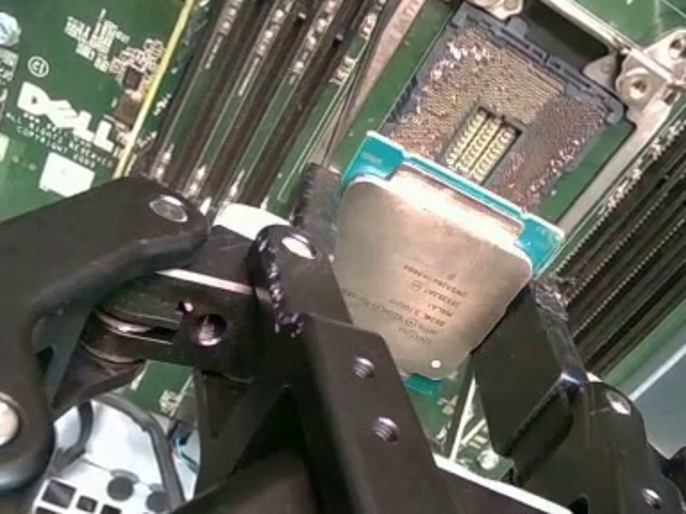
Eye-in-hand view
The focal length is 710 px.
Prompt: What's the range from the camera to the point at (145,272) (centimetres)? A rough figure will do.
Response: 10

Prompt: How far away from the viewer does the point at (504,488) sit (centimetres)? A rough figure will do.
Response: 9

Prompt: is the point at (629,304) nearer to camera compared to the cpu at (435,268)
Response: No.

